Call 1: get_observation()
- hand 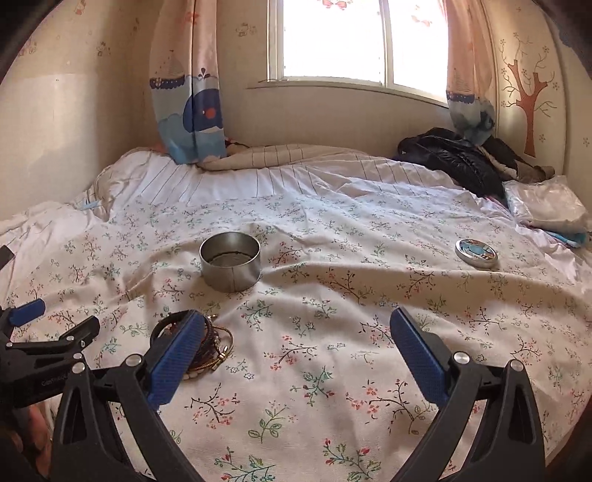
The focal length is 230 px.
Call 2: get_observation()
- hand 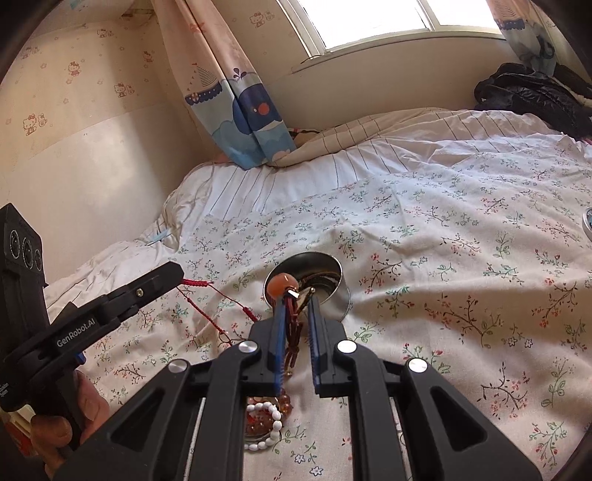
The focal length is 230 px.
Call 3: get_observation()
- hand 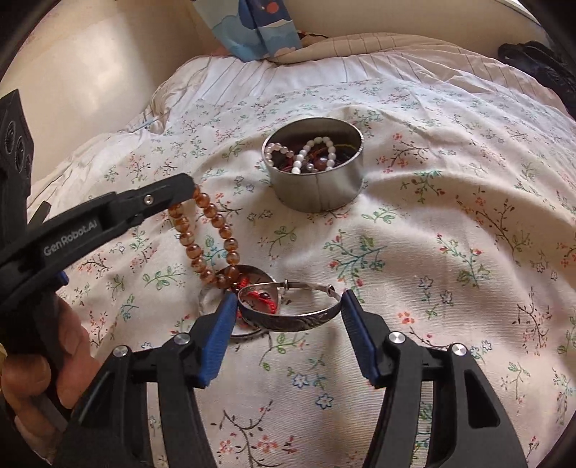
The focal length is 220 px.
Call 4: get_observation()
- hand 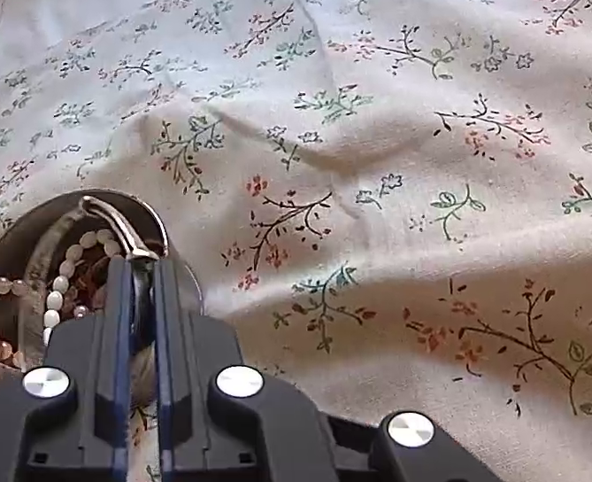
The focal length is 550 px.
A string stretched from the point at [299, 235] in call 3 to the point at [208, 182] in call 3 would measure 137 millimetres.
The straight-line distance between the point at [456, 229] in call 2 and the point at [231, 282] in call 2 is 354 millimetres.
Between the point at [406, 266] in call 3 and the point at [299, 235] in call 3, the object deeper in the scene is the point at [299, 235] in call 3.
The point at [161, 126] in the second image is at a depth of 909 millimetres.
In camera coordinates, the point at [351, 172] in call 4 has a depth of 243 millimetres.
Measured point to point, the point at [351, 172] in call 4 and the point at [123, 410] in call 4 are 182 millimetres apart.
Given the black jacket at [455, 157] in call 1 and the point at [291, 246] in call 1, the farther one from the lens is the black jacket at [455, 157] in call 1.
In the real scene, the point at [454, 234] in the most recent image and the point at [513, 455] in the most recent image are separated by 84 millimetres, point to point.
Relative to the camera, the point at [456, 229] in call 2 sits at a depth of 253 millimetres.
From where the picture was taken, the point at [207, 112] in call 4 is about 290 millimetres away.
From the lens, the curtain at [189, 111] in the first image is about 816 millimetres away.
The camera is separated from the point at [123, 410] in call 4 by 77 millimetres.
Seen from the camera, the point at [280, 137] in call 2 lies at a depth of 889 millimetres.
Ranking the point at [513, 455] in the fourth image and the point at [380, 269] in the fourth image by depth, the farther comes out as the point at [380, 269] in the fourth image.
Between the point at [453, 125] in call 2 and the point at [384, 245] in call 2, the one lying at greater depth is the point at [453, 125] in call 2.
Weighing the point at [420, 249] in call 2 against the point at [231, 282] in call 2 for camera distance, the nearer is the point at [420, 249] in call 2.
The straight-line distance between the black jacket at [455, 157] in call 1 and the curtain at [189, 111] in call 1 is 1197 millimetres.
